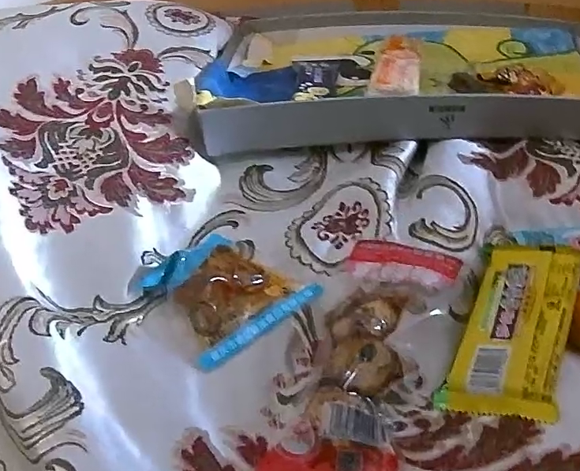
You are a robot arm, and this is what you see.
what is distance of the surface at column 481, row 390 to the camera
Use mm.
242 mm
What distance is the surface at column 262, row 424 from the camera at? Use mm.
248 mm
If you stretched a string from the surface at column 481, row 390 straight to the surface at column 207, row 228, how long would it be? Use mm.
207 mm
